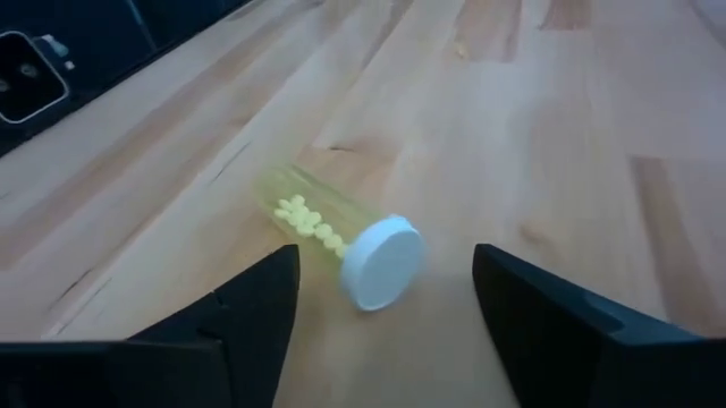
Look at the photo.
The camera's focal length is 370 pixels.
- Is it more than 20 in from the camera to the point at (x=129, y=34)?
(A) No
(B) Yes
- A
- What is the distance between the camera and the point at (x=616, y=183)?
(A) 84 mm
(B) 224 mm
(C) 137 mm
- C
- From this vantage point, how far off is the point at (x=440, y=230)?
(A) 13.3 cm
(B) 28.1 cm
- A
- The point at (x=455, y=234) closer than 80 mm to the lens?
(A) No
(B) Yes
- A
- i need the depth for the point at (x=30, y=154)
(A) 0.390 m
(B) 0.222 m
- B
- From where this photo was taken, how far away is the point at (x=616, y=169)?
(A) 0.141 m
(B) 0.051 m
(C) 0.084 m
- A
